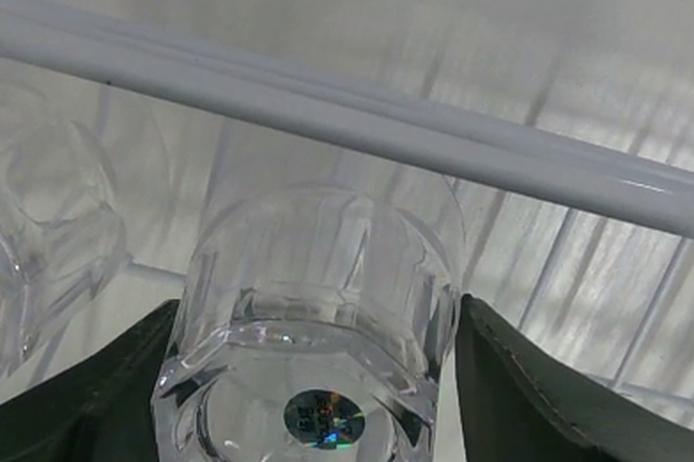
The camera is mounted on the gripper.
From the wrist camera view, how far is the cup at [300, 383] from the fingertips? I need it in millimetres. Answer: roughly 37 millimeters
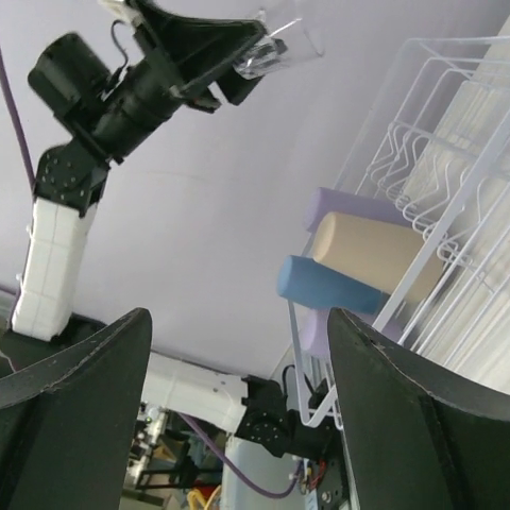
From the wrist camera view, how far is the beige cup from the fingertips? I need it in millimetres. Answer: roughly 334 millimeters
